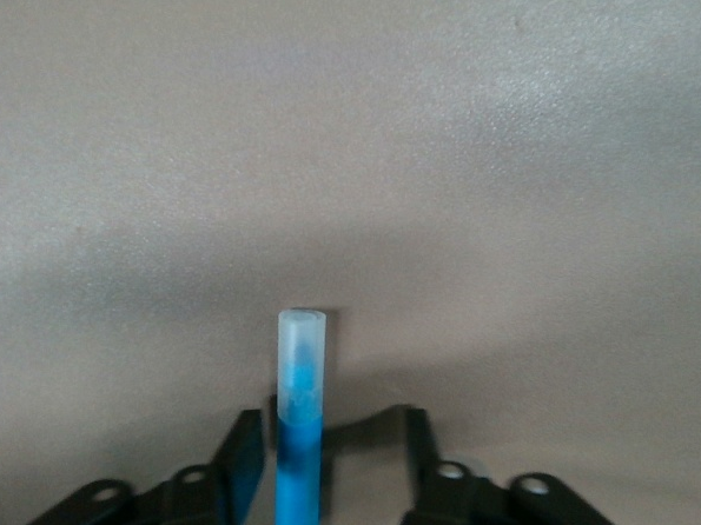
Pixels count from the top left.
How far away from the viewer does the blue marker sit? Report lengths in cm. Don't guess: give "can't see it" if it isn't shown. 14.7
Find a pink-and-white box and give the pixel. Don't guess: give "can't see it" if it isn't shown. can't see it
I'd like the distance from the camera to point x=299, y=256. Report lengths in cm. 15.1
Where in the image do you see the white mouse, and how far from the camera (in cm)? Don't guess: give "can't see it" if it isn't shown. can't see it
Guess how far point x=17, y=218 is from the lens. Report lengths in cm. 15.4
